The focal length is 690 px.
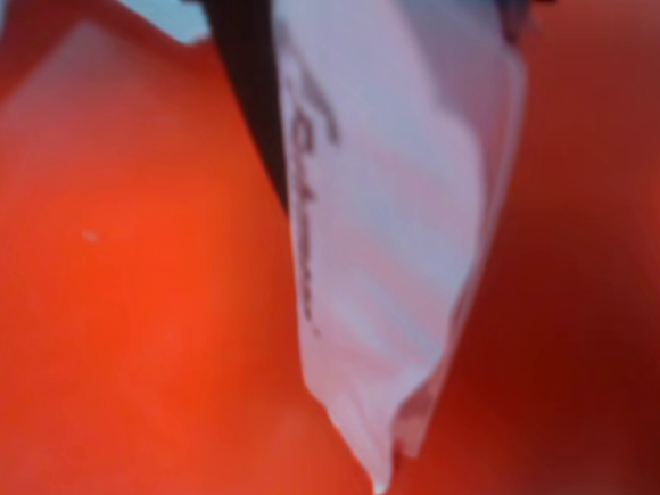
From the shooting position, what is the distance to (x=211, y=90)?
136mm

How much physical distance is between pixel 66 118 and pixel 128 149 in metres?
0.015

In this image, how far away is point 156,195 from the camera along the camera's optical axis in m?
0.125

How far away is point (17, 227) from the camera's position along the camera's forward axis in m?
0.123

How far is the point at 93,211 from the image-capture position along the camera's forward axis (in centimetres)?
12.4

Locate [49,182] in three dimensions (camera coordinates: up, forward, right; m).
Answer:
(0.012, 0.127, -0.051)

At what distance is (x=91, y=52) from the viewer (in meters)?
0.141

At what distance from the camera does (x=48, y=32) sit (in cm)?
14.4

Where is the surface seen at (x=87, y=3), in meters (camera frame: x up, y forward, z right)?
(0.051, 0.146, -0.051)

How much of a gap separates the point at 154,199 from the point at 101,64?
0.115 ft

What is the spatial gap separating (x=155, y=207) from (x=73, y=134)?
0.95 inches

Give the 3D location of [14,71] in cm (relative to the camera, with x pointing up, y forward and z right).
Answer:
(3.5, 14.0, -6.3)

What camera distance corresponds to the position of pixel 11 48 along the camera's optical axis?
143 mm

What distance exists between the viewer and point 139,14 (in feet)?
0.479

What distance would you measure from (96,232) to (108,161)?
15 mm

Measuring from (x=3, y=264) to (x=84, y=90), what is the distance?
0.126ft

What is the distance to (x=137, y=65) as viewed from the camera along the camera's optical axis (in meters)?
0.139
